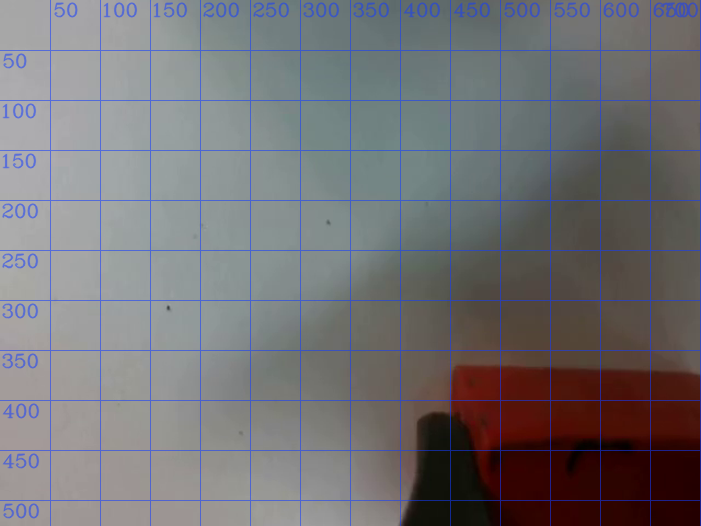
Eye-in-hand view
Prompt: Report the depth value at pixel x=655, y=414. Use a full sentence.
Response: From the viewpoint of this photo, pixel x=655, y=414 is 4.1 in away.

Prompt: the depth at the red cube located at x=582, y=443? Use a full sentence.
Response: From the lens, the red cube located at x=582, y=443 is about 3.7 in away.

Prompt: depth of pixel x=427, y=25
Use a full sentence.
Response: Pixel x=427, y=25 sits 5.4 in from the camera.

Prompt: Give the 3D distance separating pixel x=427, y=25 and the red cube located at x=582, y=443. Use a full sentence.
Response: From pixel x=427, y=25 to the red cube located at x=582, y=443 it is 3.4 in.

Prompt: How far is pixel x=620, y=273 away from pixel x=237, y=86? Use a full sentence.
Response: A string stretched from pixel x=620, y=273 to pixel x=237, y=86 would measure 3.4 in.

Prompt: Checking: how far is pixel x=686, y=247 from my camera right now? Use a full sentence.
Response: In this image, the depth of pixel x=686, y=247 is roughly 5.3 in.

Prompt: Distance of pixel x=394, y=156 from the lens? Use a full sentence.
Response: Along the camera's viewing axis, pixel x=394, y=156 is 5.4 in out.

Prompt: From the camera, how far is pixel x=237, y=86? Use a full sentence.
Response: Looking through the camera, pixel x=237, y=86 is about 5.5 in away.

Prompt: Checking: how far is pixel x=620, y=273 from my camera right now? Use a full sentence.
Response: The range from the camera to pixel x=620, y=273 is 5.4 in.

